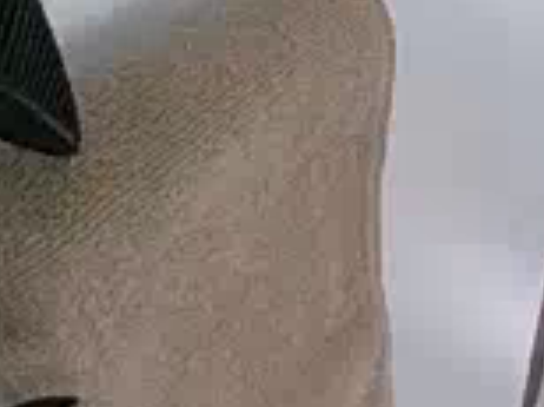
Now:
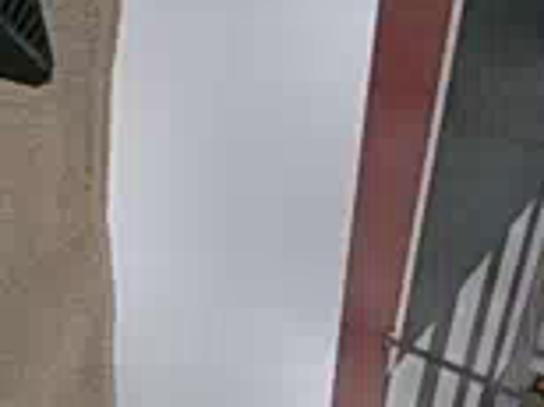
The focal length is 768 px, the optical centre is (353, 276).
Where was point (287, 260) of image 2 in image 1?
[521, 89]
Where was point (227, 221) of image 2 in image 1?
[462, 20]
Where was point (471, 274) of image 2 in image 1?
out of view
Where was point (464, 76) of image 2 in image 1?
out of view
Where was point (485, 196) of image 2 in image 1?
out of view
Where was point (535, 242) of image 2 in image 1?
out of view
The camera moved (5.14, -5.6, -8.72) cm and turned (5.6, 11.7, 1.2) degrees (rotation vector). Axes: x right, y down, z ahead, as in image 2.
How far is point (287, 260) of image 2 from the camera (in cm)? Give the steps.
In image 1: (521, 89)
Lens distortion: small
With the camera's turn undone = (521, 89) rotated by (-5.6, -11.7, -1.2) degrees = (357, 169)
Shift in y = 169 - 260 = -91 px
Pixels from centre = 169 - 276 = -107 px
Depth = (focal length · move down - pixels from centre · move ahead) / shift = (768 · (-5.6) - (-107) · (-8.72)) / (-91) = (-4300.8 - 933.04) / (-91) = -5233.84 / (-91) = 57.5 cm
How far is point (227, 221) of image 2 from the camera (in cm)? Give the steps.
In image 1: (462, 20)
Lens distortion: small
With the camera's turn undone = (462, 20) rotated by (-5.6, -11.7, -1.2) degrees = (299, 102)
Shift in y = 102 - 221 = -119 px
Pixels from centre = 102 - 276 = -174 px
Depth = (focal length · move down - pixels from centre · move ahead) / shift = (768 · (-5.6) - (-174) · (-8.72)) / (-119) = (-4300.8 - 1517.28) / (-119) = -5818.08 / (-119) = 48.9 cm
